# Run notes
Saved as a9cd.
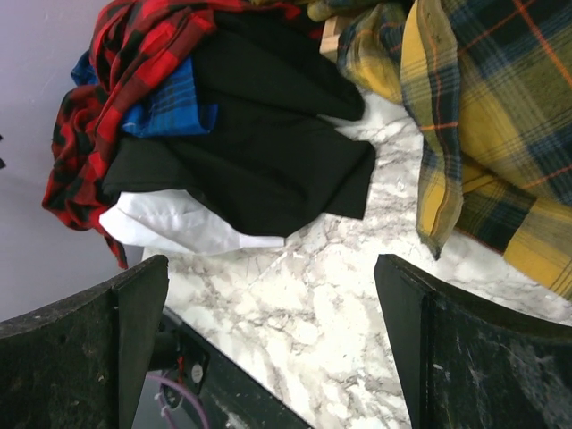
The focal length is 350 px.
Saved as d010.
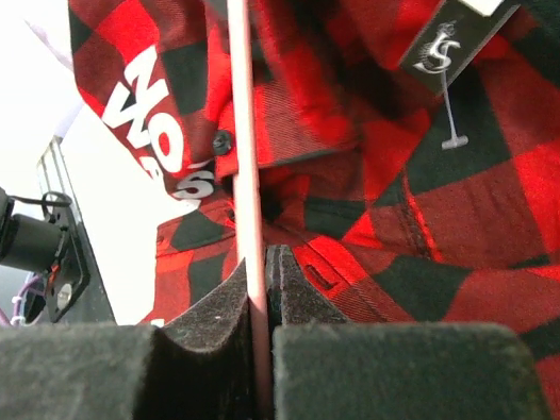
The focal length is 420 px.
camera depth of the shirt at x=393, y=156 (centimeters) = 19.2
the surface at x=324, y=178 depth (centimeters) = 21.6
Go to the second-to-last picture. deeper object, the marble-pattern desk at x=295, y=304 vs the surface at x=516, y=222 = marble-pattern desk at x=295, y=304
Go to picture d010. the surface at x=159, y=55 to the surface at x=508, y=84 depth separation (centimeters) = 7.5
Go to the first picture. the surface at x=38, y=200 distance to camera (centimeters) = 68.8
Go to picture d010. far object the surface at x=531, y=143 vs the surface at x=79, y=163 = surface at x=79, y=163
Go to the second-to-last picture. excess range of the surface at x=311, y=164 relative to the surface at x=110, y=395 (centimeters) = 30.3
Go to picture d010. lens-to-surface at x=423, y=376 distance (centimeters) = 3.2
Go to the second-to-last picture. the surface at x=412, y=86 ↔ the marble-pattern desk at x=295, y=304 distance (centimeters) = 27.7
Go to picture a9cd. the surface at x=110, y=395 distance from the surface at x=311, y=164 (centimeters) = 33.2
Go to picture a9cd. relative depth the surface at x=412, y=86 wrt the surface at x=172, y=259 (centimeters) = -42.0
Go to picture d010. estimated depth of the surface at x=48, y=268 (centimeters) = 51.6
